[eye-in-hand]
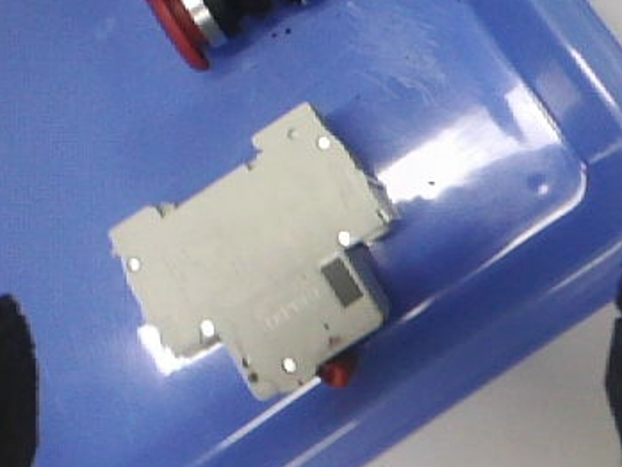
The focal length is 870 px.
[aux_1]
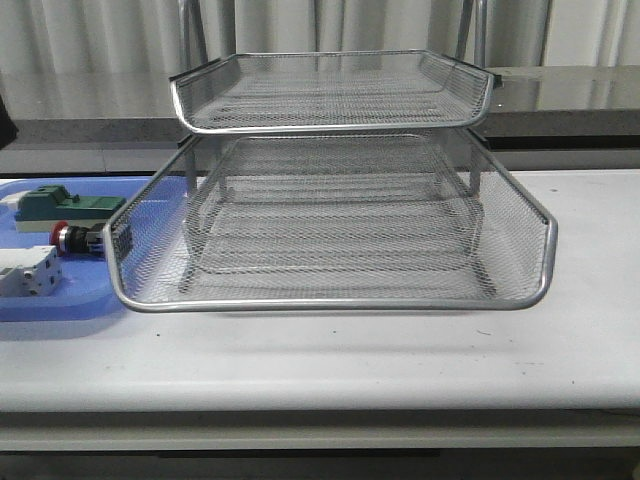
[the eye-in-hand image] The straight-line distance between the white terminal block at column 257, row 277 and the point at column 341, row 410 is 49 millimeters.
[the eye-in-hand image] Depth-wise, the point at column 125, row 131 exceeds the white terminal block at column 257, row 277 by 44 millimeters.
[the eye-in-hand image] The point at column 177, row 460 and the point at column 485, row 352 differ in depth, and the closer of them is the point at column 485, row 352.
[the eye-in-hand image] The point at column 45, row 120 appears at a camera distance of 305 millimeters.
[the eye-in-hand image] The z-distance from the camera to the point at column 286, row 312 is 255 millimeters.
